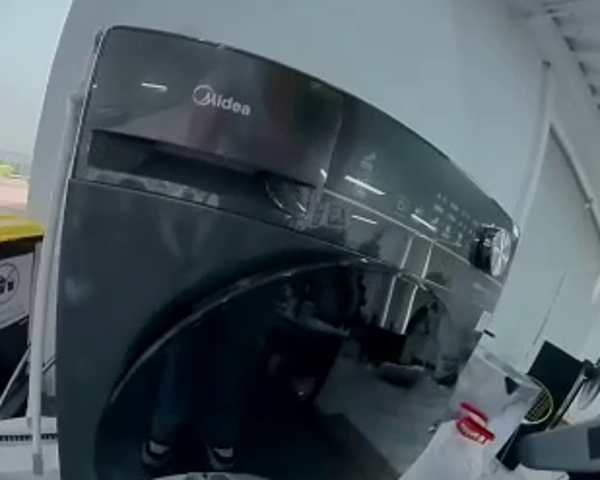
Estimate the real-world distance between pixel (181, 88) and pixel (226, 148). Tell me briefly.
Roughly 5.9 centimeters in a straight line.
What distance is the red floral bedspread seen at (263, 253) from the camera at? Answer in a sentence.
This image doesn't seem to have a red floral bedspread in it.
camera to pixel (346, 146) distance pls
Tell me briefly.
Depth: 27.7 centimeters.
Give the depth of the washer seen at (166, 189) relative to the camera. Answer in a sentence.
It's about 21.9 centimeters away.
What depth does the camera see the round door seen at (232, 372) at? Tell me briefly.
23.0 centimeters, roughly.
